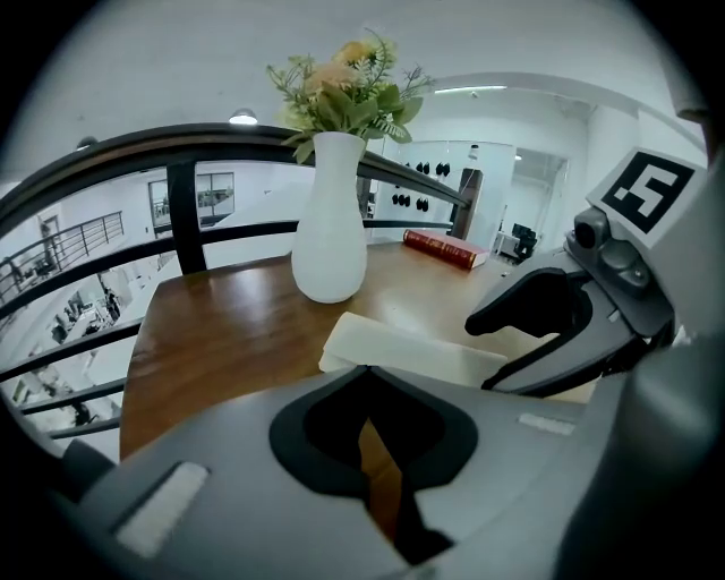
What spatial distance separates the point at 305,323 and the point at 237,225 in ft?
1.090

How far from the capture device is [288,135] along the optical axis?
0.283 m

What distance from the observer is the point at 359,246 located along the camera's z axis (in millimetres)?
209

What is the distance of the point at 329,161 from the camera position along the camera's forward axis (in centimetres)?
15.5

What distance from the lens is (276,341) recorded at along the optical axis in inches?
6.20

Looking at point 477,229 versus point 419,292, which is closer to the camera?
point 419,292

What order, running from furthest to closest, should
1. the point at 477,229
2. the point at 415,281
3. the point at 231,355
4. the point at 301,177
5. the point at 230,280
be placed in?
the point at 301,177
the point at 477,229
the point at 415,281
the point at 230,280
the point at 231,355

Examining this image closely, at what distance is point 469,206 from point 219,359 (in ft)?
5.193

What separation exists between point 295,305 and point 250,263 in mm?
182

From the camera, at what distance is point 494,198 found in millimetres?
2598

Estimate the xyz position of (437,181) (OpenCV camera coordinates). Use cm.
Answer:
(35.5, -51.7, 73.6)

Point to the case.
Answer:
[419,354]

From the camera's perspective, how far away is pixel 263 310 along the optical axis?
19.3 centimetres

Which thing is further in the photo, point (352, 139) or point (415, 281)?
point (415, 281)

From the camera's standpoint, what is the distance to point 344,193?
0.587 feet

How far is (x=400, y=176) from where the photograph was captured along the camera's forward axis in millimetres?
578

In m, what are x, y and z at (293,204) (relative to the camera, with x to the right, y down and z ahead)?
(-0.797, -0.901, 1.702)

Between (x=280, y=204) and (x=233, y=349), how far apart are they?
1.904 meters
